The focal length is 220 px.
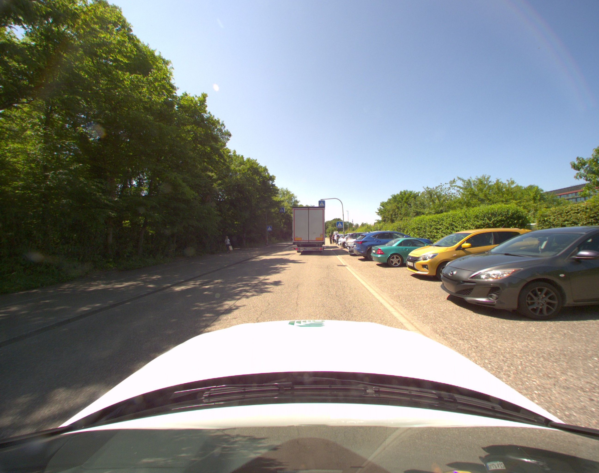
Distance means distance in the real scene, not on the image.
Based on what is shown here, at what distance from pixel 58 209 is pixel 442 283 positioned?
44.8 ft

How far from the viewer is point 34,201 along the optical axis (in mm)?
8912

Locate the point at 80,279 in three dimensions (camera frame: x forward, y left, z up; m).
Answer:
(8.53, 8.48, -1.67)

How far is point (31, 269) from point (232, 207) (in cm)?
1736

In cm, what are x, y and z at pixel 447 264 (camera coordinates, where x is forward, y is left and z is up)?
(499, -321, -64)

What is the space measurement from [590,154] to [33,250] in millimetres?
20515

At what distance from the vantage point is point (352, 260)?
13.4 meters

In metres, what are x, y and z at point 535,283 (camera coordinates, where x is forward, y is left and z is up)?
(3.71, -3.84, -0.79)

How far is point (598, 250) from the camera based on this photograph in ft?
13.5

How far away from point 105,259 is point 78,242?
1.28 m

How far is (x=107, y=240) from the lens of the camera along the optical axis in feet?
38.5

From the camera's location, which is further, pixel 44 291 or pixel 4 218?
pixel 4 218

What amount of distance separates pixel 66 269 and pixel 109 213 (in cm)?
301

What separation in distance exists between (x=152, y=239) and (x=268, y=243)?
24.7 meters

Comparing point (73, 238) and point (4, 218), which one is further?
point (73, 238)

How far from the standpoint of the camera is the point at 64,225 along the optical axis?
909 cm

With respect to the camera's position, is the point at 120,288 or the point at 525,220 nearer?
the point at 120,288

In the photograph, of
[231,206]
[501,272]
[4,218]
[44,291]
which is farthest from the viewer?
[231,206]

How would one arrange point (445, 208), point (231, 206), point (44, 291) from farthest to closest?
point (231, 206)
point (445, 208)
point (44, 291)

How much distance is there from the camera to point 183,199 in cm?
1539

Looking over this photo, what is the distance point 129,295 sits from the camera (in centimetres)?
626

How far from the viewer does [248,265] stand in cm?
1258

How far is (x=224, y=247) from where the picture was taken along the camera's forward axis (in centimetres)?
2317
